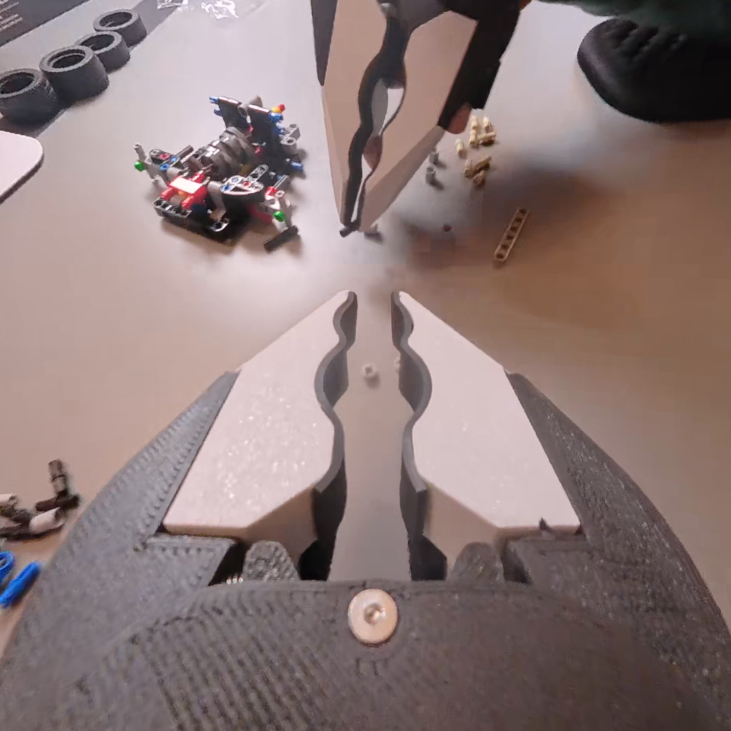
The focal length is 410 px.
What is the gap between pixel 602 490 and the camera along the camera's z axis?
0.231 feet

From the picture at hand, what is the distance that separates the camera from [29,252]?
258 mm

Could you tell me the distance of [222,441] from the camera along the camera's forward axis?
3.15 inches

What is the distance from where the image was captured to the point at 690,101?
267 millimetres

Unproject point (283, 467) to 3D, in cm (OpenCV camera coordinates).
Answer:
(-1.4, 1.7, 7.5)

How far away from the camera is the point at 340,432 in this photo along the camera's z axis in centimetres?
8.1

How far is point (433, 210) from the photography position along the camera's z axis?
0.253 meters

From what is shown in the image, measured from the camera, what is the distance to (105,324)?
230 millimetres

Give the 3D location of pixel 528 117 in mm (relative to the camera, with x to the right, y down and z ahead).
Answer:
(122, -186, 288)

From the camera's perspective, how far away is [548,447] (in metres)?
0.078

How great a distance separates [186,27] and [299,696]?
52.1cm

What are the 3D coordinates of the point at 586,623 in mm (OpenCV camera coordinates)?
(27, 31, 52)

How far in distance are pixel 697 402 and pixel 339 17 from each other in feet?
0.785

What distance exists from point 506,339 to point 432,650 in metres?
0.180

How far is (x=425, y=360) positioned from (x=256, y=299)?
157 millimetres

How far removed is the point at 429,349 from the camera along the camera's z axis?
0.103m

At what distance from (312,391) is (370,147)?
180 mm
